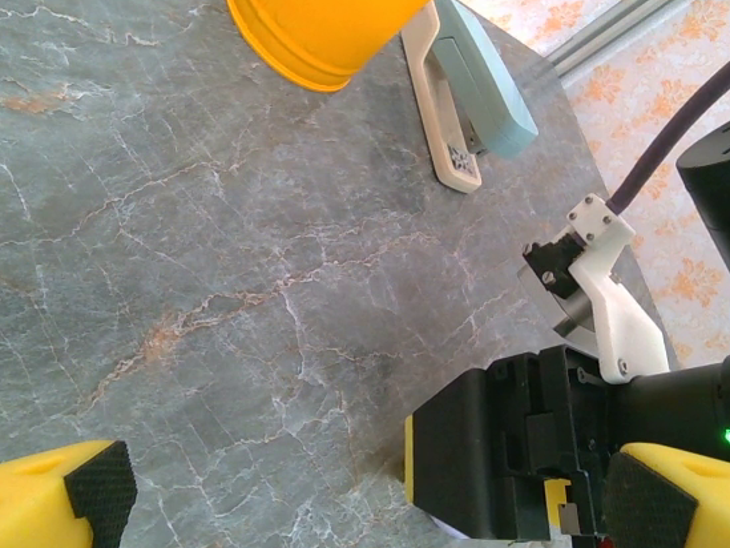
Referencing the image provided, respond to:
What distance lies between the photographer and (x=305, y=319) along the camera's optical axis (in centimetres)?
23.8

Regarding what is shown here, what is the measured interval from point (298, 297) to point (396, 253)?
0.082m

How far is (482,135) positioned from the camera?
341mm

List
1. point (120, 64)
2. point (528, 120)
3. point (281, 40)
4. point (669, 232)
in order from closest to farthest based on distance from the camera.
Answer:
point (120, 64)
point (281, 40)
point (528, 120)
point (669, 232)

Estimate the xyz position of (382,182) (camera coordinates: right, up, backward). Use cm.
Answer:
(1.0, 5.5, -31.9)

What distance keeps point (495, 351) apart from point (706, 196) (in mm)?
210

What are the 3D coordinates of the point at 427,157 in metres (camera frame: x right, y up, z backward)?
(0.044, 0.082, -0.367)

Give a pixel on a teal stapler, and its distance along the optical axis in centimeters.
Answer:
(476, 87), 34.9 centimeters

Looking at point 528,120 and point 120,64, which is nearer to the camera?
point 120,64

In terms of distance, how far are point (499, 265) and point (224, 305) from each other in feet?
0.741

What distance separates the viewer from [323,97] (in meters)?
0.312

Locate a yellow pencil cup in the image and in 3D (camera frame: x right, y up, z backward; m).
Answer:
(331,13), at (-0.017, 0.131, -0.263)

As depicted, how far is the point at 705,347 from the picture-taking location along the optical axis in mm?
597

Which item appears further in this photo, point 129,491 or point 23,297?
point 23,297

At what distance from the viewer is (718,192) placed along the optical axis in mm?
128

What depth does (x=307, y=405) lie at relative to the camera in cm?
22.1

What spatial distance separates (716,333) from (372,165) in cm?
49.6

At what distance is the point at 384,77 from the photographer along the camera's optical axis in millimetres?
370

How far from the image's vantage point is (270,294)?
23.0 centimetres
